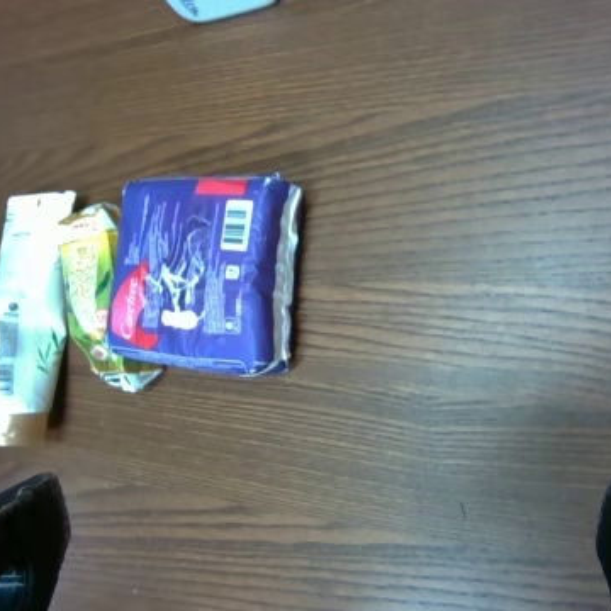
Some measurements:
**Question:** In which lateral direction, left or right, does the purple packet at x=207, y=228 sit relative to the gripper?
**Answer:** left

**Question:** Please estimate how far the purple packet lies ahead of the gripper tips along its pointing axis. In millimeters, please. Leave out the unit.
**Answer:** 276

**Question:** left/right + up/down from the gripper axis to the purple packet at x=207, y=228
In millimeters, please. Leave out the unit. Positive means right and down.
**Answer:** [-81, 34]

